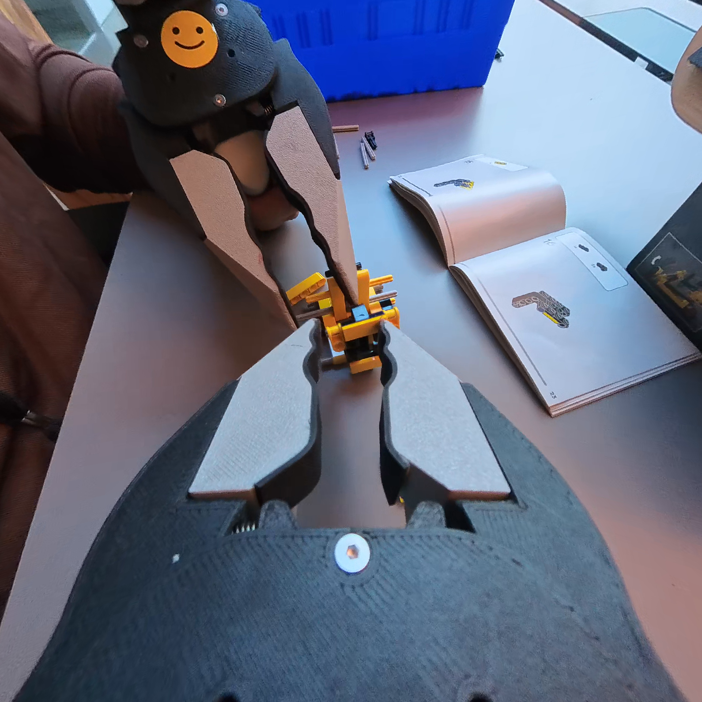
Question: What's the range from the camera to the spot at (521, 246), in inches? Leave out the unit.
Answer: 8.5

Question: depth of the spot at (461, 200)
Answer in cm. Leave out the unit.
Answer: 21.8

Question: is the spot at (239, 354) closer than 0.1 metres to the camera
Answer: No.

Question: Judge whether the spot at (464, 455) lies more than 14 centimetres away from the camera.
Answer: No.

